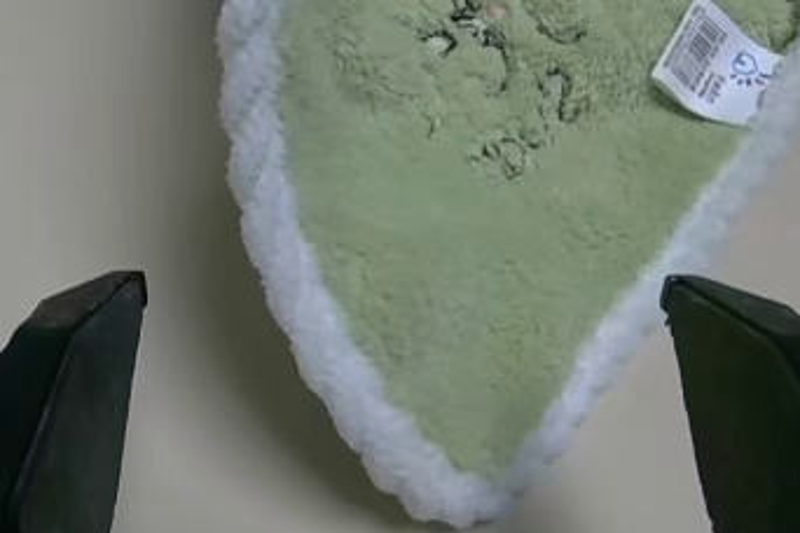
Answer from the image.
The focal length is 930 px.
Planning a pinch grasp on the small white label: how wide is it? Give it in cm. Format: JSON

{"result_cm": 2.8}

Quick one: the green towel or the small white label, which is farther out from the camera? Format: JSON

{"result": "small white label"}

